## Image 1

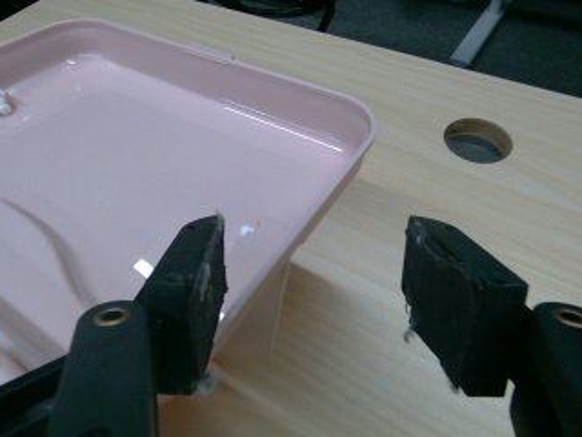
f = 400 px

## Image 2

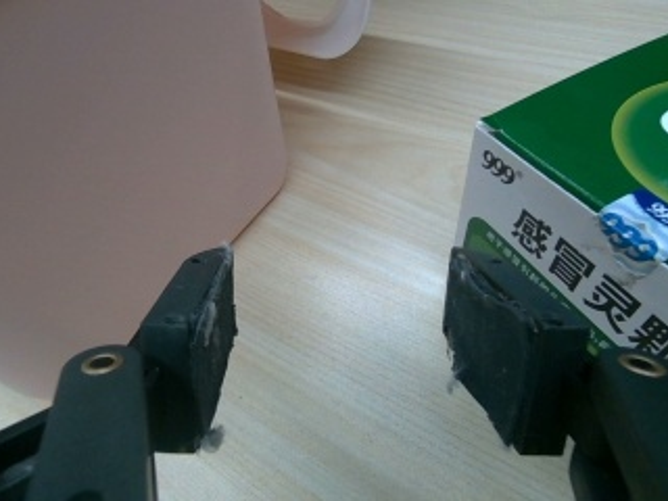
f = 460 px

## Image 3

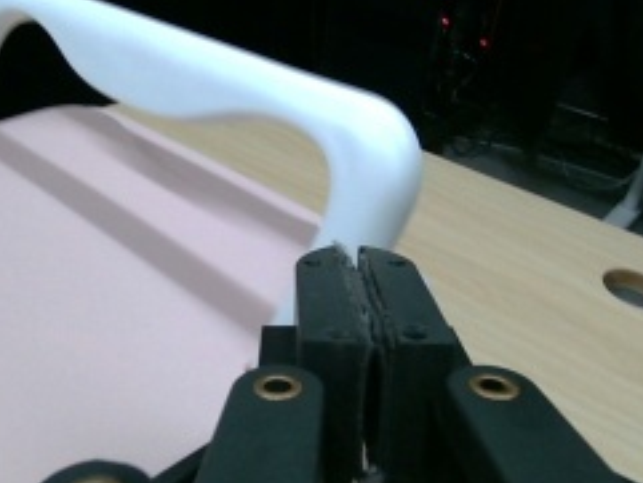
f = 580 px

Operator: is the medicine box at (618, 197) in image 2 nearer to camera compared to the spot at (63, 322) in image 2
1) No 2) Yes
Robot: 2
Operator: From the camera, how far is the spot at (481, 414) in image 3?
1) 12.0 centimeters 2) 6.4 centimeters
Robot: 2
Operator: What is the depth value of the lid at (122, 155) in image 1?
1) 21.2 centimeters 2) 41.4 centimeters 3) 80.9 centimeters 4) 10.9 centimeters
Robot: 1
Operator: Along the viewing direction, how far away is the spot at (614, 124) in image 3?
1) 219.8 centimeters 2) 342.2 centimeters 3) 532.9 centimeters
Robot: 1
